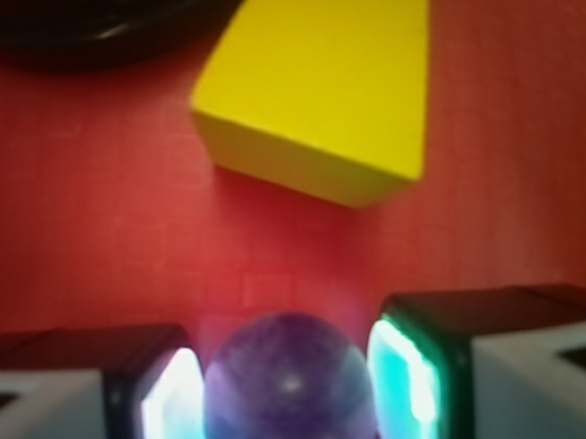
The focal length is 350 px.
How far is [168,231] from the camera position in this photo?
65 mm

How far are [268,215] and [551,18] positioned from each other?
82 millimetres

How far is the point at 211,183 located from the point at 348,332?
0.128ft

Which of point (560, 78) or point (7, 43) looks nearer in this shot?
point (7, 43)

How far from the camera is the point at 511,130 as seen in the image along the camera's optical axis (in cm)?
7.4

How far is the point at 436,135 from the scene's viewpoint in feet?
0.235

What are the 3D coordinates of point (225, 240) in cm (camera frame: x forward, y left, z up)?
(6.6, 1.3, -0.4)

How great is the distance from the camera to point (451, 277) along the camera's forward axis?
0.229 feet

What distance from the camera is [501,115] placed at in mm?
74

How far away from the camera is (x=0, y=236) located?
0.062 metres

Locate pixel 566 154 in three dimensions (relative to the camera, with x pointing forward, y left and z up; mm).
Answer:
(74, -61, 14)

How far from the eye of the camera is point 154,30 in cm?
6.1

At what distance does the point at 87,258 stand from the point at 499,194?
3.29 inches

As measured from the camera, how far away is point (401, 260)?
0.069 meters

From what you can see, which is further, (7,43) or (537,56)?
(537,56)

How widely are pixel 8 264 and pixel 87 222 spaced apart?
0.018 metres

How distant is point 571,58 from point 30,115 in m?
0.119

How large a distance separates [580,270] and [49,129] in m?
0.114

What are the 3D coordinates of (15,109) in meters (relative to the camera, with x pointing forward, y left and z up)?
(0.064, 0.055, 0.022)

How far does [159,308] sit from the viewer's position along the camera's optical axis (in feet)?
0.211
